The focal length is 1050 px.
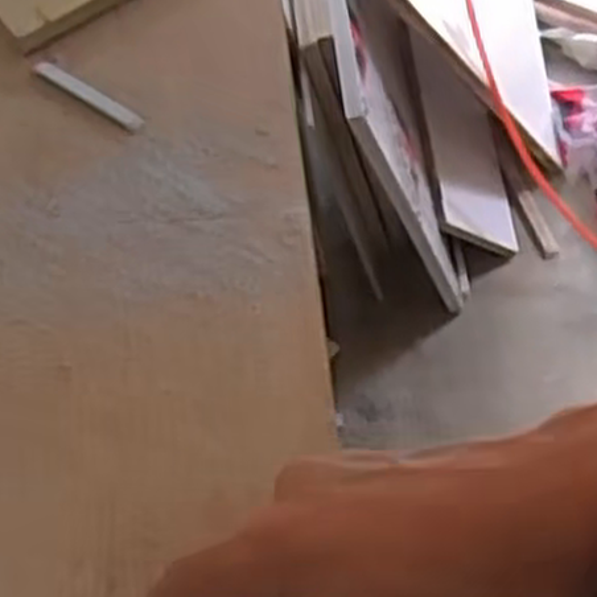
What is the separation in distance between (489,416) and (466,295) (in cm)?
18.4

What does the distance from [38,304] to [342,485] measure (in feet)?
1.04

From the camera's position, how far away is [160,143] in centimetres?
62.9

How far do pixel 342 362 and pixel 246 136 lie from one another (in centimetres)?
93.6

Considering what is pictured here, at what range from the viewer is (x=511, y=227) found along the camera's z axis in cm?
160.0

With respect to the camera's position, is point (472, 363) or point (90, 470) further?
point (472, 363)

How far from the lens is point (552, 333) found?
1584 millimetres

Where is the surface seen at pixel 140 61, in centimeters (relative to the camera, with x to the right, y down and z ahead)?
(-10.0, -15.0, 65.7)

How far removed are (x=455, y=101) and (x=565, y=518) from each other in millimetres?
1330

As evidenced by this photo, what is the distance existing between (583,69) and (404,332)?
598 millimetres

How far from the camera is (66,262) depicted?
590 mm

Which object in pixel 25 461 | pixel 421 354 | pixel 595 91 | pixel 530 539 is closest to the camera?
pixel 530 539

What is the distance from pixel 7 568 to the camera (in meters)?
0.50

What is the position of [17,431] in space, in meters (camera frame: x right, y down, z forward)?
(-0.145, 0.068, 0.541)

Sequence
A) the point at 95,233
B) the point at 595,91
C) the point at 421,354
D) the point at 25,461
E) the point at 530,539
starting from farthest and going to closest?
the point at 595,91 → the point at 421,354 → the point at 95,233 → the point at 25,461 → the point at 530,539

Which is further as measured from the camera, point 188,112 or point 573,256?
point 573,256

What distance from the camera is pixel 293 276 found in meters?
0.58

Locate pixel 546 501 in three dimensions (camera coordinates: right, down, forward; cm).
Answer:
(6.6, 5.4, 28.1)

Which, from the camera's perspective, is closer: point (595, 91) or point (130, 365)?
point (130, 365)

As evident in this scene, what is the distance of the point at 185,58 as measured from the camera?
66.0 cm

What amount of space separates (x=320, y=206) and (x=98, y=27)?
77.1 centimetres

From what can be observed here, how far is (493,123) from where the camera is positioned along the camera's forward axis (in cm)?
160.0

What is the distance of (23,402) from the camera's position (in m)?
0.55
